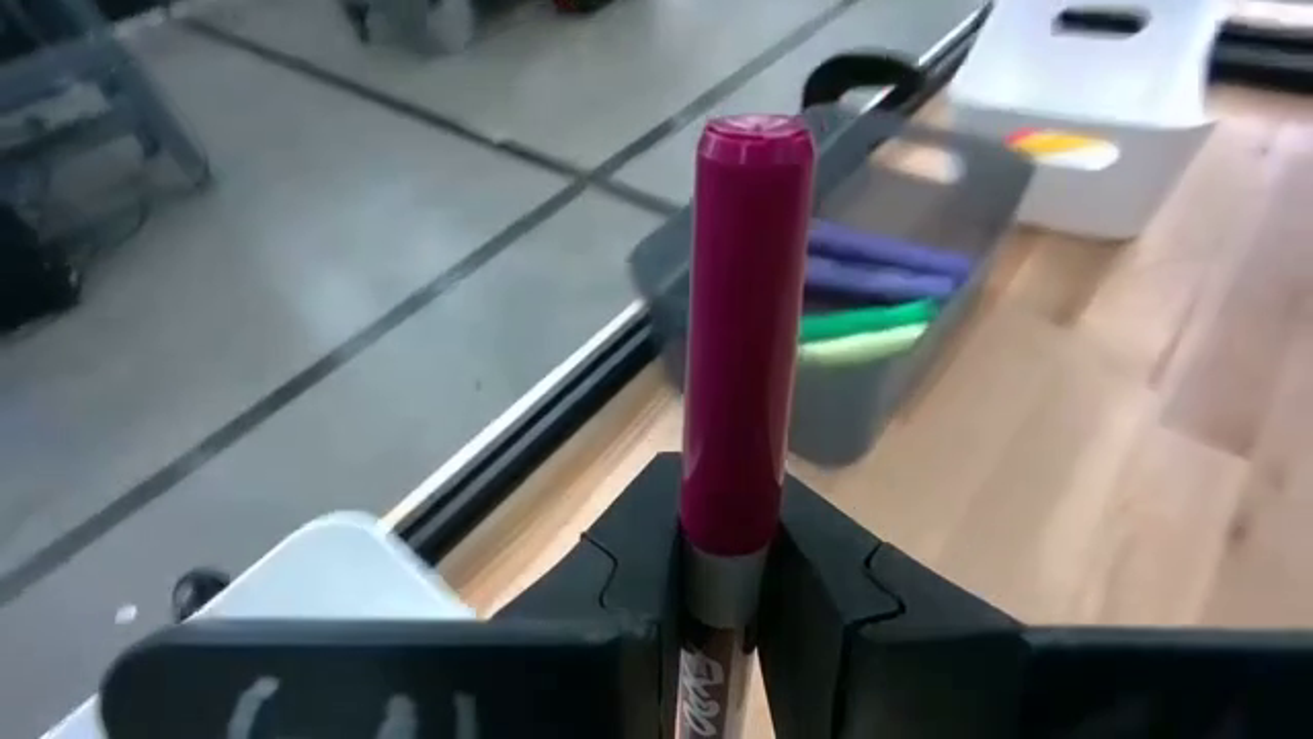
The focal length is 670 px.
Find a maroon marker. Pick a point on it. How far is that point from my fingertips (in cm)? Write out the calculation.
Where the fingertips would meet: at (722, 490), depth ≈ 11.0 cm
Maroon marker: at (753, 146), depth ≈ 5.7 cm
Forward = object depth - fingertip depth = 5.7 - 11.0 = -5.3 cm
Right of the fingertips ≈ -0.2 cm
Down from the fingertips ≈ -3.9 cm
Distance = sqrt(forward^2 + right^2 + down^2) = sqrt((-5.3)^2 + (-0.2)^2 + (-3.9)^2) = 6.6 cm
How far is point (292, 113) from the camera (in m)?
2.923
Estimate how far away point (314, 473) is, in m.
1.497
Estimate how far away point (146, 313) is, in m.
2.020
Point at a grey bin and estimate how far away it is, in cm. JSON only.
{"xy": [895, 204], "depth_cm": 41.9}
